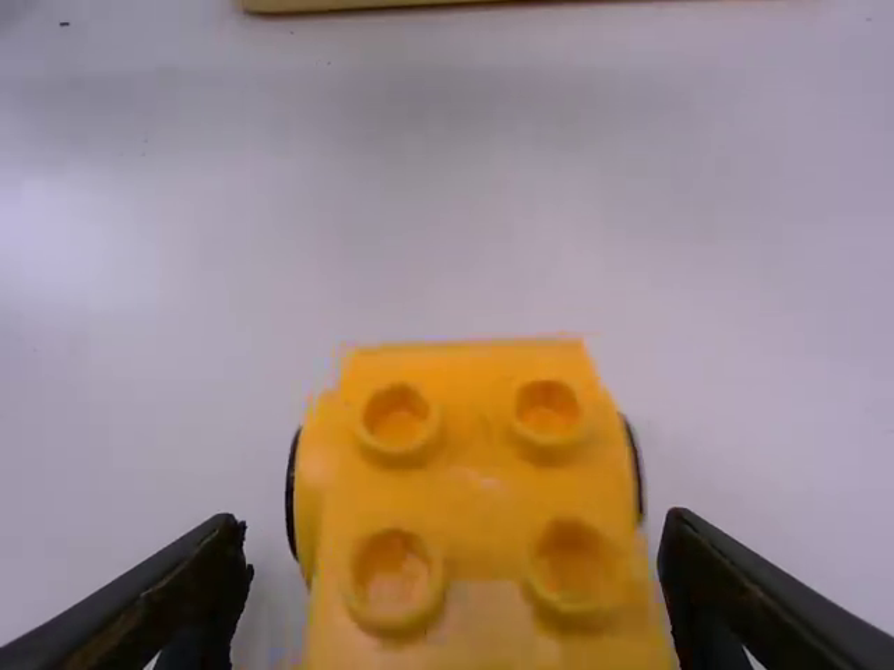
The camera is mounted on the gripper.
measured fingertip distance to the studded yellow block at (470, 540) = 3 cm
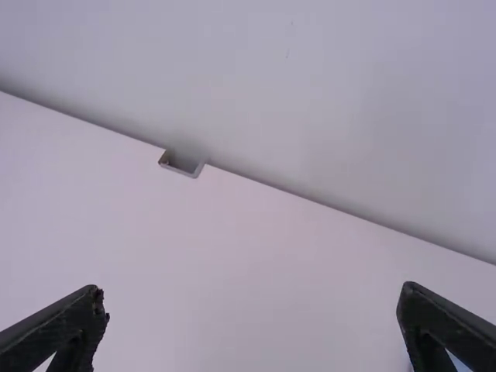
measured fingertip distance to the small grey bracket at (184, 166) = 42 cm
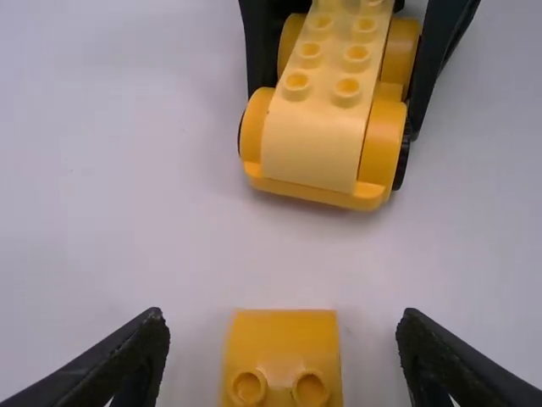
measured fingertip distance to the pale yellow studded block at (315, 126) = 6 cm
